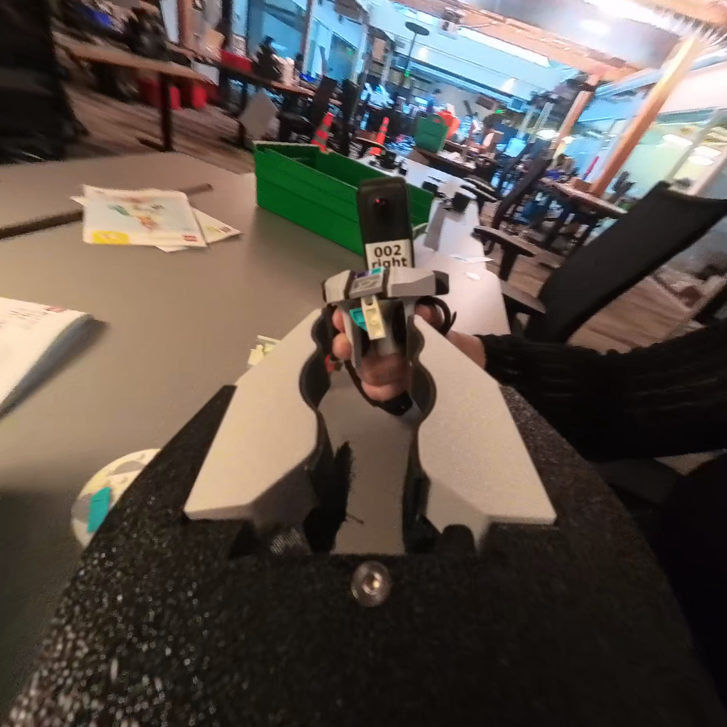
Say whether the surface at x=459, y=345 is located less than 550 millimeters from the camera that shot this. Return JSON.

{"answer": true}

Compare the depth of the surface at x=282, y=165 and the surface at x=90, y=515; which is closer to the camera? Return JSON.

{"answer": "surface at x=90, y=515"}

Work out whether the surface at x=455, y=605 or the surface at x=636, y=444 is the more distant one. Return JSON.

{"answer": "surface at x=636, y=444"}

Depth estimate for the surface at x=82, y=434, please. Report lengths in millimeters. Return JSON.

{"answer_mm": 221}

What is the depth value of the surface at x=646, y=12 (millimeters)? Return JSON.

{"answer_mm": 3649}

